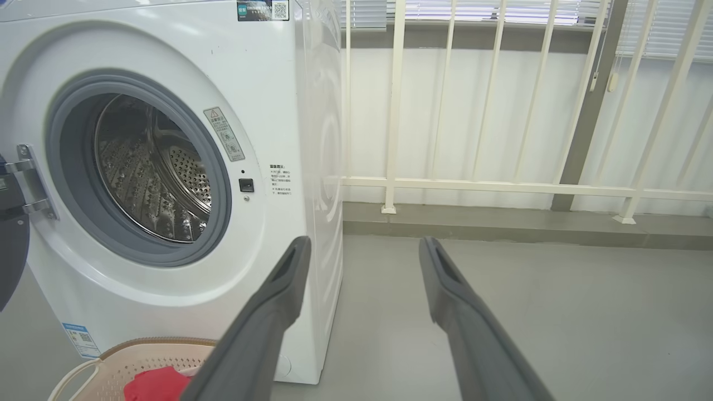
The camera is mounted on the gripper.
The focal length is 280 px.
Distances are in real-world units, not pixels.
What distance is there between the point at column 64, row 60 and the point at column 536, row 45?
Best guess: 137.4 centimeters.

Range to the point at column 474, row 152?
119.6 centimeters.

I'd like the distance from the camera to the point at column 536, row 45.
About 104.9 centimeters.

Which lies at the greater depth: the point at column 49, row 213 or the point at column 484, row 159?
The point at column 484, row 159 is farther.

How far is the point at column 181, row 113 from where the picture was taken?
Somewhere near 38.8 centimeters.

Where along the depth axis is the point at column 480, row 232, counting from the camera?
About 113.5 centimeters from the camera.

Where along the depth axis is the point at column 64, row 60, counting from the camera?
37.2 centimeters, roughly.

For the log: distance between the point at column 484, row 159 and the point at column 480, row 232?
Around 33.2 centimeters, point to point.

